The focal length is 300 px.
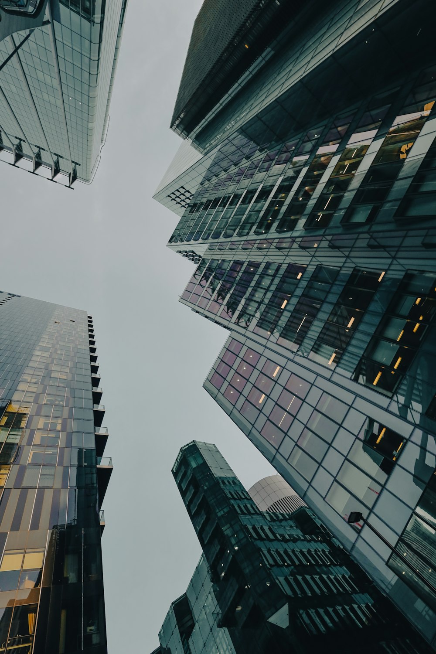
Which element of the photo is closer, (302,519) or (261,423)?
(261,423)

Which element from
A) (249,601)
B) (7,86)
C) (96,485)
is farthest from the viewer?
(7,86)

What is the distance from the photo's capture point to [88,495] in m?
23.0

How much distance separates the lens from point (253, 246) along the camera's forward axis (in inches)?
1326

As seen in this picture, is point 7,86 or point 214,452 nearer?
point 7,86

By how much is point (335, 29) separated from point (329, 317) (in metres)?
22.2

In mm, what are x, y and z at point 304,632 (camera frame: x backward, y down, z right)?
(-27016, 27688, 7806)

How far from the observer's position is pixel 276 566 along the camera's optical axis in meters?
33.4

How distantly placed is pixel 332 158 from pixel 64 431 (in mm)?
34077

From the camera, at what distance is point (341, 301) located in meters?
20.6

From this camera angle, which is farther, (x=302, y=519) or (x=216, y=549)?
(x=302, y=519)

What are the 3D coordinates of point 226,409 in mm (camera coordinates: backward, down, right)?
(-30953, 8582, 838)

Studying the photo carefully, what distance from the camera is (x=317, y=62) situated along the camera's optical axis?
22.2 m

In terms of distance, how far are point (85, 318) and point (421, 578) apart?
266 ft

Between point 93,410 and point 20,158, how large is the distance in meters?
55.4

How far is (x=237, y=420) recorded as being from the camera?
91.5ft

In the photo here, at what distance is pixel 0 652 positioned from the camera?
12.8 meters

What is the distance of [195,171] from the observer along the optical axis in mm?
53375

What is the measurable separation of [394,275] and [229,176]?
119 feet

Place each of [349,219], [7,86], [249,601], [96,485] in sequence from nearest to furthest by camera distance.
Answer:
[349,219], [96,485], [249,601], [7,86]

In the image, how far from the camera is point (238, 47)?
1786 inches

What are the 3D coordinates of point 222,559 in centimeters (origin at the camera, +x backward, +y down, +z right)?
(-3809, 2968, 53)

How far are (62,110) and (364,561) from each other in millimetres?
54658
